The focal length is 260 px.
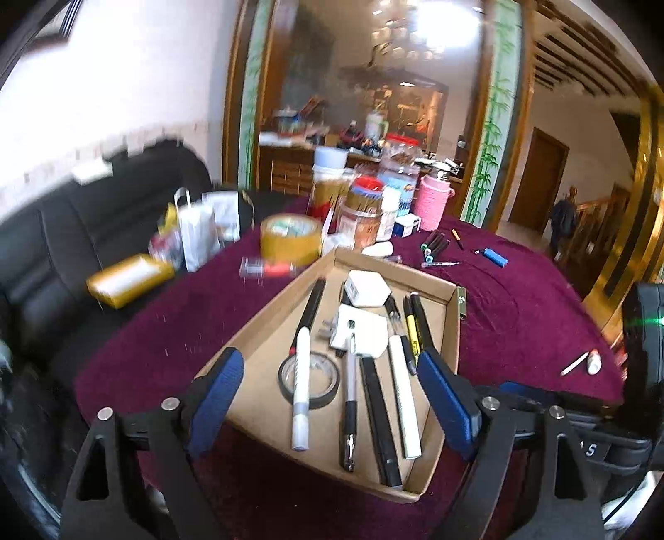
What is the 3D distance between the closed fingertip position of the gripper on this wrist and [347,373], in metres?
0.110

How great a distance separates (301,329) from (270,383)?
0.066 meters

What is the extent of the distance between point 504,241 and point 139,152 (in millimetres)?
1656

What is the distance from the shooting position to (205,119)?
54.68 inches

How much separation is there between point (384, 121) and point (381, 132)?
0.237ft

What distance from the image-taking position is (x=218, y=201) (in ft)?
3.425

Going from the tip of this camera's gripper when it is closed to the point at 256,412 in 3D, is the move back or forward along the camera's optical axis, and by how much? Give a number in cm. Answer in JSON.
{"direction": "forward", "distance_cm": 7.6}

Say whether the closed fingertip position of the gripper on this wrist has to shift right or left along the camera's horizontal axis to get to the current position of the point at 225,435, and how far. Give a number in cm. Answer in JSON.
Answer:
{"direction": "left", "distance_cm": 9.2}

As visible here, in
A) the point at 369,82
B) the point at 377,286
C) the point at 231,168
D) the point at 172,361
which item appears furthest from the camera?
the point at 231,168

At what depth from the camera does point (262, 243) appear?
419mm

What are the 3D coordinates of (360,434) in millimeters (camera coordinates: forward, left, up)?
(198, -26, -139)

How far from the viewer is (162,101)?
0.980 meters

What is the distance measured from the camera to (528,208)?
3.760 m

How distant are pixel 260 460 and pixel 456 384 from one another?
178mm

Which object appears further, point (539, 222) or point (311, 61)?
point (539, 222)

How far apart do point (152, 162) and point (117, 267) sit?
1.805 ft

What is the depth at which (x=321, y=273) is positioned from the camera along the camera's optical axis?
0.384 meters

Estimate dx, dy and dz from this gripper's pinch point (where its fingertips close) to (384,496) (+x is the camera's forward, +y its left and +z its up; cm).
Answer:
(0.6, -4.1, -12.8)

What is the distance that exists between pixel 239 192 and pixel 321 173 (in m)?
0.993

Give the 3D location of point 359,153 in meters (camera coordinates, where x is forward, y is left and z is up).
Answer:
(1.247, -0.153, 0.673)

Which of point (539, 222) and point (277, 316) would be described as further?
point (539, 222)

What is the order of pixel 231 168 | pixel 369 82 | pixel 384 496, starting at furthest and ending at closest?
pixel 231 168 > pixel 369 82 > pixel 384 496

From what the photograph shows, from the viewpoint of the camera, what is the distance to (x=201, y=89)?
1215 millimetres

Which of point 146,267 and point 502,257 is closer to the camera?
point 502,257

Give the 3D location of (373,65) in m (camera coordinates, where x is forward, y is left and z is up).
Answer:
(1.082, -0.248, 1.246)

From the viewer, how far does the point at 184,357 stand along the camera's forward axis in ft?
0.788

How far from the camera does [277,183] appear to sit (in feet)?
4.825
